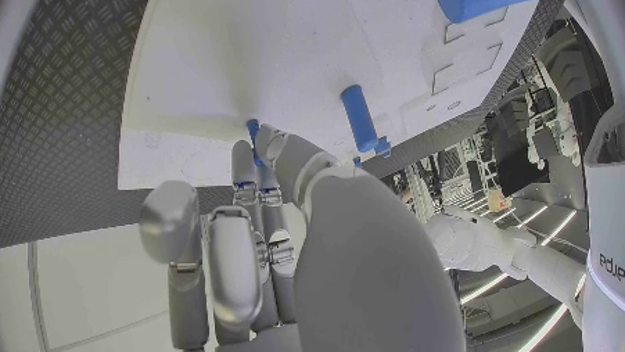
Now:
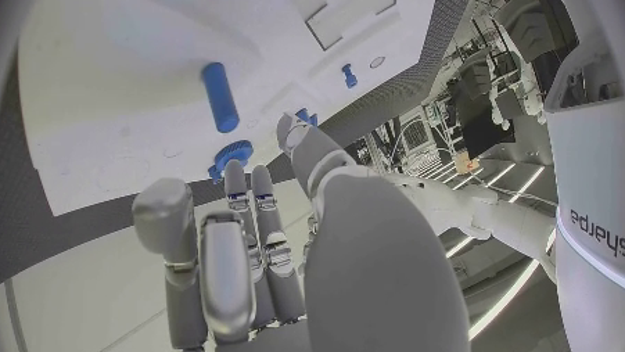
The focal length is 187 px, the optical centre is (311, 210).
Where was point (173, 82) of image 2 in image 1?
[309, 88]
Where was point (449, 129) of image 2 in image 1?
[484, 164]
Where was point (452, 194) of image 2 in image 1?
[499, 233]
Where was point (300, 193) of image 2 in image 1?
hidden
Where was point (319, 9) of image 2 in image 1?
[446, 66]
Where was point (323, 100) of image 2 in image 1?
[400, 130]
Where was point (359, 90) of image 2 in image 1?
[429, 125]
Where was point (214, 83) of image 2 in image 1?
[355, 104]
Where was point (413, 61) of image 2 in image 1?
[477, 104]
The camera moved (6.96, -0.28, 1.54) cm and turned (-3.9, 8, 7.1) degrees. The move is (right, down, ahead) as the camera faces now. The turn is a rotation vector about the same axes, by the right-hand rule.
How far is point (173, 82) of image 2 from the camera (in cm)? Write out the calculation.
Match in image 1: (309, 88)
Lens distortion: too large to triangulate
Depth by eye ≈ 9.8 cm
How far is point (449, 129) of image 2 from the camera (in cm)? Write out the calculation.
Match in image 1: (484, 164)
Lens distortion: too large to triangulate
Depth by eye ≈ 248.2 cm
